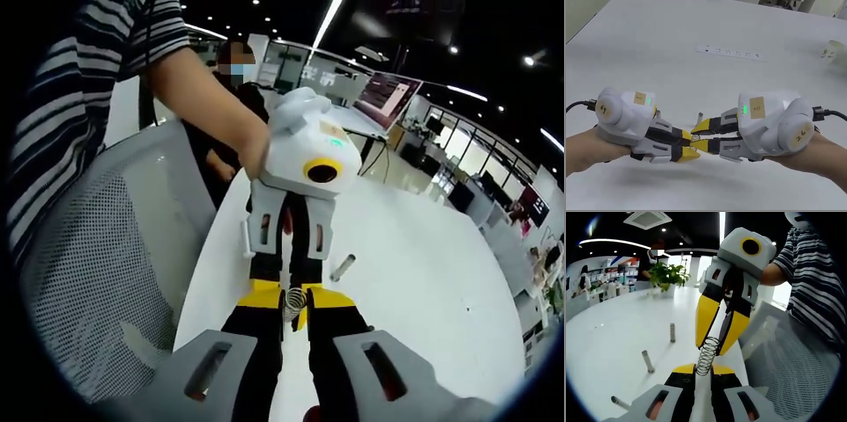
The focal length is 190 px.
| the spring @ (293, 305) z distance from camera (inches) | 4.6 |
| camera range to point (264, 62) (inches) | 145.6 |
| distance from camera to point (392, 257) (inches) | 13.2 |
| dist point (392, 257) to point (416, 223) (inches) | 8.6 |
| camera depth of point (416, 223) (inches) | 18.3 |
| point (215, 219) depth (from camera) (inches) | 11.9 |
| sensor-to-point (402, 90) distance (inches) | 17.8 |
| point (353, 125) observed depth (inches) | 20.3 |
